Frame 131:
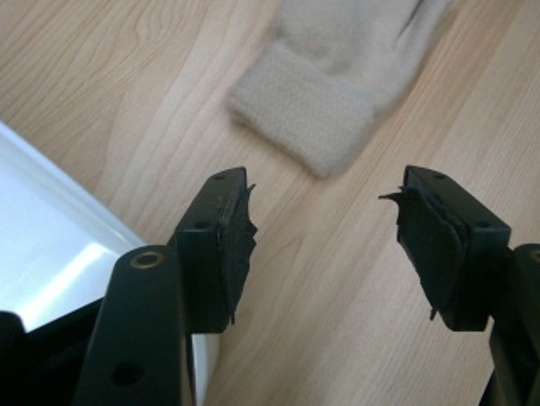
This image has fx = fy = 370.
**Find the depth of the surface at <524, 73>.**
235 mm.

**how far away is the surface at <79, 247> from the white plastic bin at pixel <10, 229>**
37 mm.

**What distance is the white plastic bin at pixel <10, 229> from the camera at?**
200 mm.

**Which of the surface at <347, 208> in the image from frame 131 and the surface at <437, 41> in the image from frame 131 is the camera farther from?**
The surface at <437, 41> in the image from frame 131.

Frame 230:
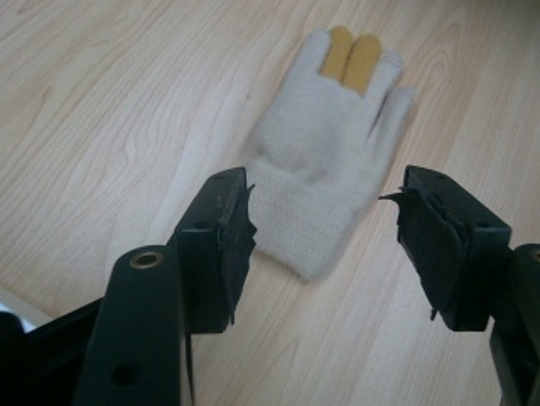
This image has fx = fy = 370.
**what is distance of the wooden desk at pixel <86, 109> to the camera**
262 mm.

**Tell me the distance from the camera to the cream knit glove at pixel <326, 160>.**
239 mm.

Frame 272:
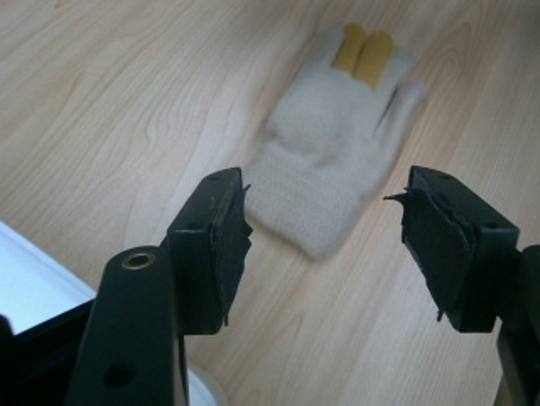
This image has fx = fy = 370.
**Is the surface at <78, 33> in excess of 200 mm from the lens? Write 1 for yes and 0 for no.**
1

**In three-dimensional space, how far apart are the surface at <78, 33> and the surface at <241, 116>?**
150 mm.

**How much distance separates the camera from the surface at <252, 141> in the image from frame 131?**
217 mm.

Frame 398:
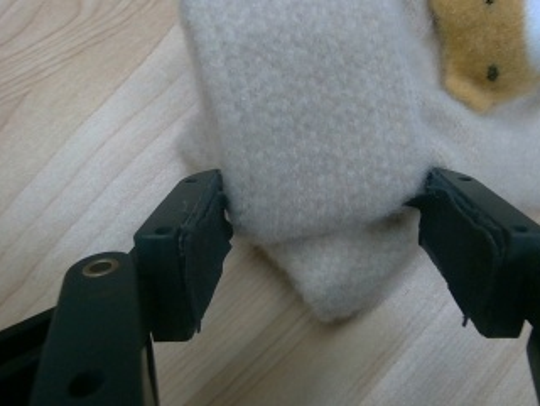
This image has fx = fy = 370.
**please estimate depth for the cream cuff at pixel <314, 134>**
91 mm.

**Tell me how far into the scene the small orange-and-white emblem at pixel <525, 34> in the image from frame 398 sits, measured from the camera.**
107 mm.

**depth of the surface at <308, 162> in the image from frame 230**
230 mm.

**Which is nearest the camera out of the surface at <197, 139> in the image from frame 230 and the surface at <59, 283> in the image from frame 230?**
The surface at <59, 283> in the image from frame 230.

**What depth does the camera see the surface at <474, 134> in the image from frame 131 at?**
222 mm.

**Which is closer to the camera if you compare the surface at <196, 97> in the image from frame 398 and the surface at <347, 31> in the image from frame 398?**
The surface at <347, 31> in the image from frame 398.

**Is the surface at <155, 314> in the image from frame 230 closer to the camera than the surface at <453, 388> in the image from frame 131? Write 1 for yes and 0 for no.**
1

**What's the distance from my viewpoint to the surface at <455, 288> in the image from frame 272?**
79 mm.

